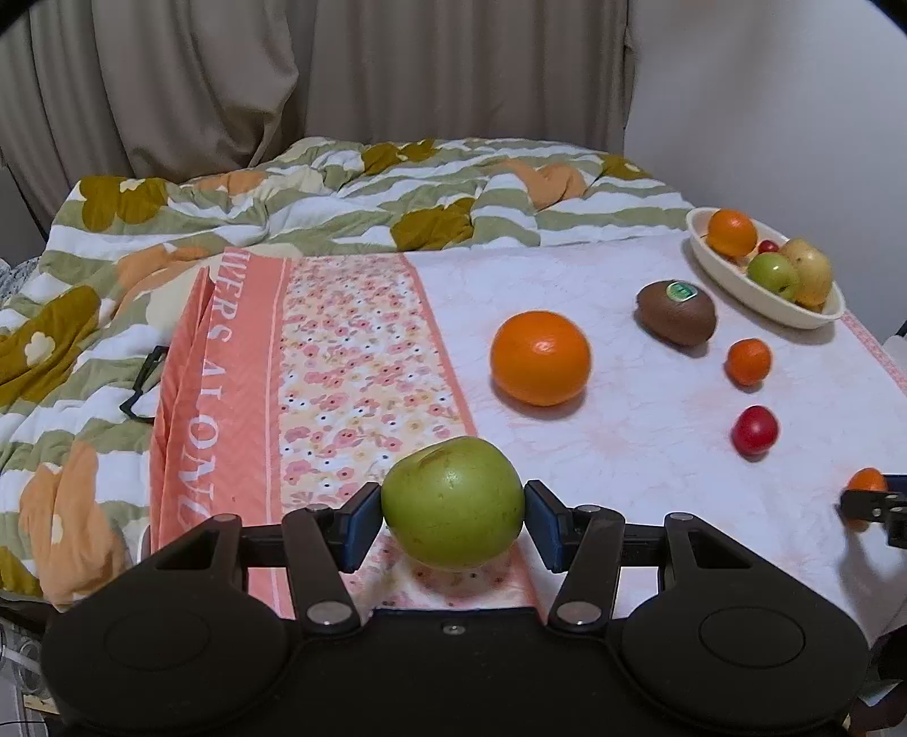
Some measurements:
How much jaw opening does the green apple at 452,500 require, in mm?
46 mm

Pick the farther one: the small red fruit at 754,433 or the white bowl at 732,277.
the white bowl

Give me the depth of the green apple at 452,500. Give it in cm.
12.8 cm

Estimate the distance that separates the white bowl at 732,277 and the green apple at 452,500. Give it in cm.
32.6 cm

